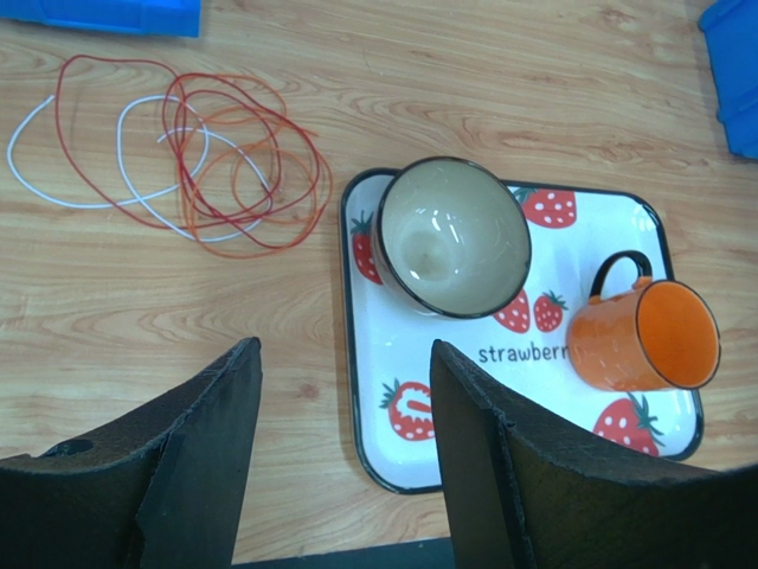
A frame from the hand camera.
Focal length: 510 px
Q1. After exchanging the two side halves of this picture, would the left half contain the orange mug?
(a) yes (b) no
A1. a

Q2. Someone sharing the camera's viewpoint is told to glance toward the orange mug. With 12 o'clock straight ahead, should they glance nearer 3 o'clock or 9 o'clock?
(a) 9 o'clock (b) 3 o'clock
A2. b

